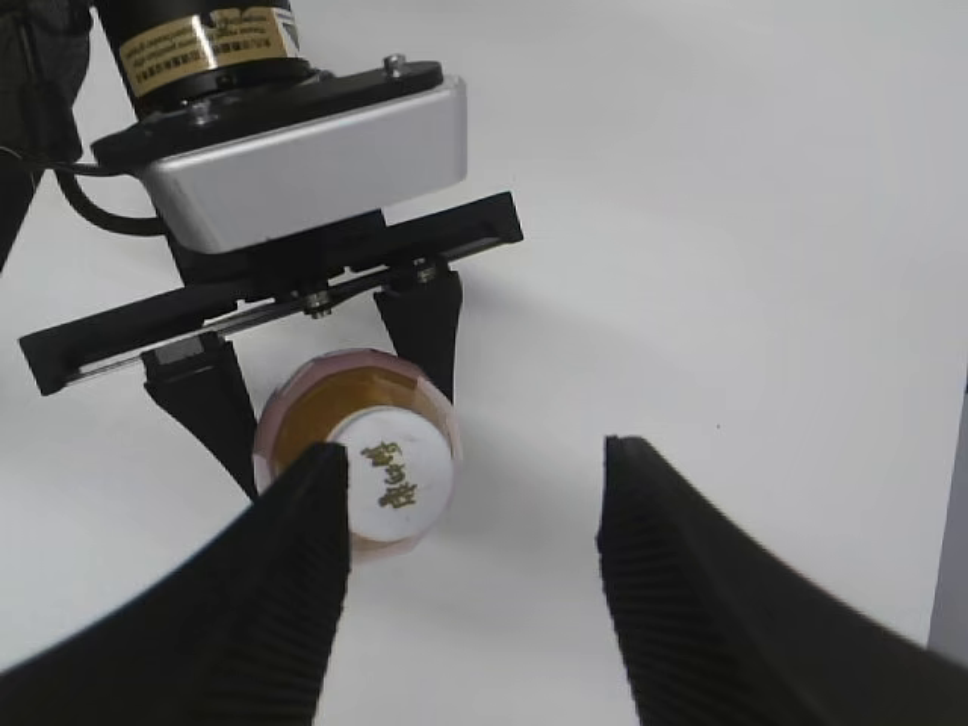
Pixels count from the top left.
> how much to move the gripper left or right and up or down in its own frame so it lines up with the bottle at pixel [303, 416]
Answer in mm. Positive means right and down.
-46, 29
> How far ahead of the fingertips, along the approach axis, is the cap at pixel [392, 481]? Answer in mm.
33
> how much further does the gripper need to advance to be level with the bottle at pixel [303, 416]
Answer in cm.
7.4
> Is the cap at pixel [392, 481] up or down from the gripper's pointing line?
down
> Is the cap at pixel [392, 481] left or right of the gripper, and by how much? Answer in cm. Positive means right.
-1.8
